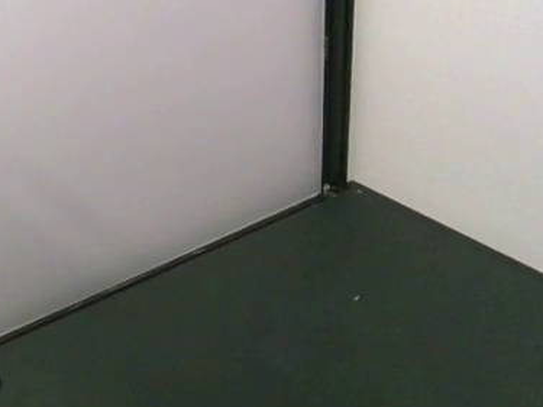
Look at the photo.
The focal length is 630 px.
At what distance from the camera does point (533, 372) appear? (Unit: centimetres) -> Around 68 cm.
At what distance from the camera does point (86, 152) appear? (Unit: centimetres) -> Around 76 cm.
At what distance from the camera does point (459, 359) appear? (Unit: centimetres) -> Around 69 cm.
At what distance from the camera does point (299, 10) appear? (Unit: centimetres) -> Around 90 cm.
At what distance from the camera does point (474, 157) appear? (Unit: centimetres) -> Around 86 cm.
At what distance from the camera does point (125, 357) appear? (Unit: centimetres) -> Around 69 cm.
